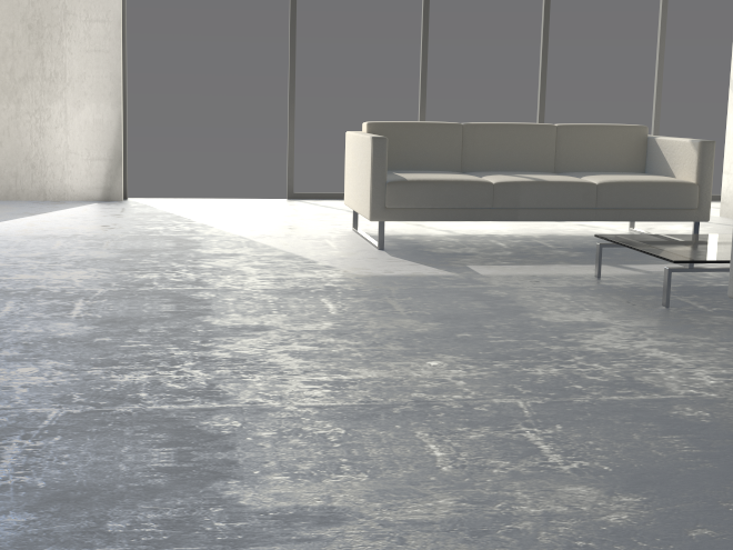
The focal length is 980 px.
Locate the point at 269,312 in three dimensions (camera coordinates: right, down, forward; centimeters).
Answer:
(-36, 14, 361)

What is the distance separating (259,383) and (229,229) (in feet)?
10.5

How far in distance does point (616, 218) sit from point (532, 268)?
89 cm

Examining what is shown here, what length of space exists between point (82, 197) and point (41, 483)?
5445 mm

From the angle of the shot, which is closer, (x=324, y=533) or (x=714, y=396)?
(x=324, y=533)

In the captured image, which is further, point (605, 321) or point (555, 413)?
point (605, 321)

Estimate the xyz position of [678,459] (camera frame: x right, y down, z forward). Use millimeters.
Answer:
(691, 410, 2276)

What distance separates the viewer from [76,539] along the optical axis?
5.71 ft

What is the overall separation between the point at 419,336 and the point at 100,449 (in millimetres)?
1402

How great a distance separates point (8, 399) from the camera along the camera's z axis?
98.4 inches

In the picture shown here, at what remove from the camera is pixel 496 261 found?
4919 millimetres

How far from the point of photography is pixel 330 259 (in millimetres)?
4840

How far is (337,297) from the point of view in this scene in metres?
3.94

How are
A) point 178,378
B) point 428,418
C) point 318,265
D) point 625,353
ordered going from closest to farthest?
1. point 428,418
2. point 178,378
3. point 625,353
4. point 318,265

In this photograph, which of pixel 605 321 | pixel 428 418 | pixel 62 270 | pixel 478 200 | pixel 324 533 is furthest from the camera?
pixel 478 200

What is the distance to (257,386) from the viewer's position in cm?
270

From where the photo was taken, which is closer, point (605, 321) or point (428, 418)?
point (428, 418)

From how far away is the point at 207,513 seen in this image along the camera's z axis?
187cm

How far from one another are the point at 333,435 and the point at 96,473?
572 millimetres

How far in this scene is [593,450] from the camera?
2310 millimetres

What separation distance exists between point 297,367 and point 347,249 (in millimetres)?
2307

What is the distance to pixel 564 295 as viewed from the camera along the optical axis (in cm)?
413

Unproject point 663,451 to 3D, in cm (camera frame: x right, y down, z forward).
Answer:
(67, 40, 232)
